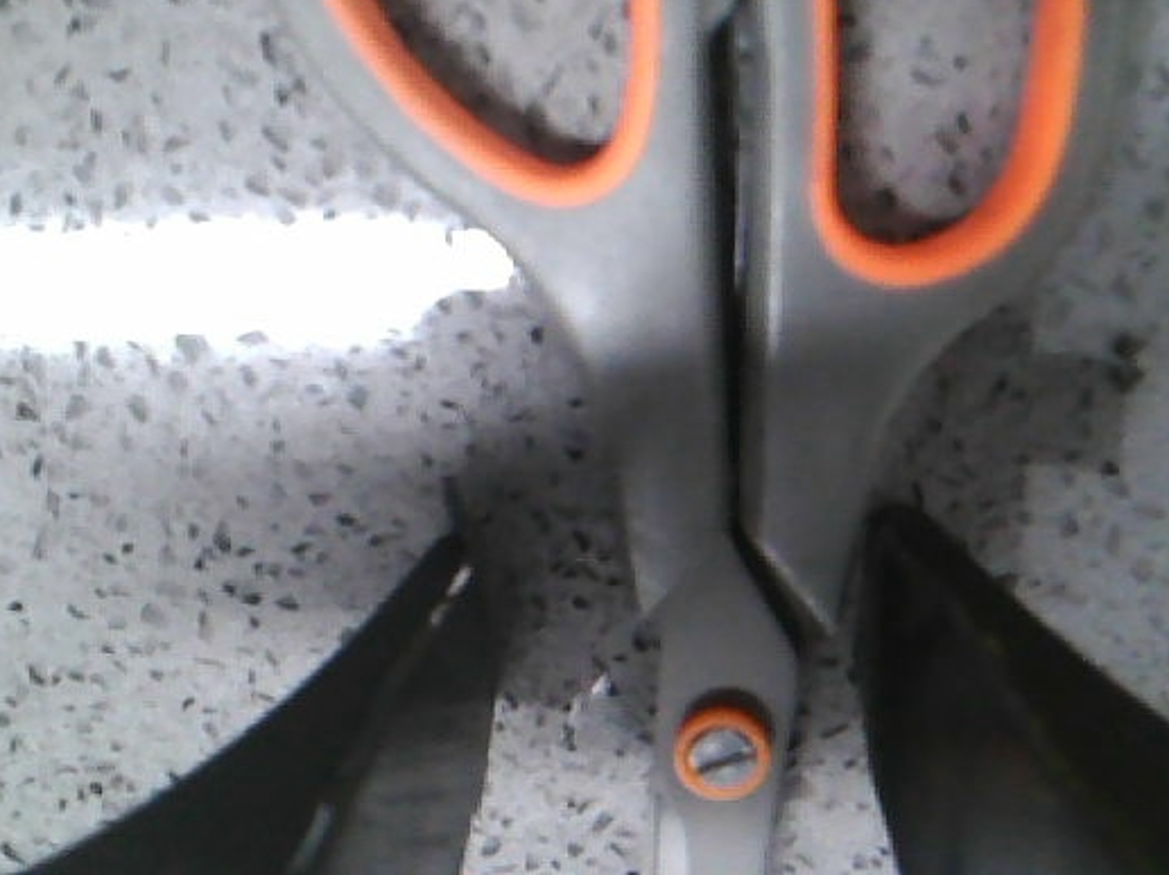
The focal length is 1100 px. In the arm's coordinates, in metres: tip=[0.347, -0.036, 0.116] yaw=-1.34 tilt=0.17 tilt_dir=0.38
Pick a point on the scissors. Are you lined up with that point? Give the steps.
Scissors: at (745, 455)
Spot straight below the gripper: (681, 609)
Error right in the picture ≈ 0.007 m
Error up in the picture ≈ 0.018 m
Picture right, in the arm's axes = (cos(yaw), sin(yaw)) = (cos(-1.34), sin(-1.34)) = (0.229, -0.973)
Picture up, in the arm's axes = (-sin(yaw), cos(yaw)) = (0.973, 0.229)
Move = error right × picture right + error up × picture up = 0.007 × (0.229, -0.973) + 0.018 × (0.973, 0.229) = (0.019, -0.003) m
New position = tip + move = (0.347, -0.036) + (0.019, -0.003) = (0.366, -0.039) m
Distance to move = √(0.019² + (-0.003)²) = 0.019 m
Lined up (within 0.02 m)? 0.019 < 0.02, so yes
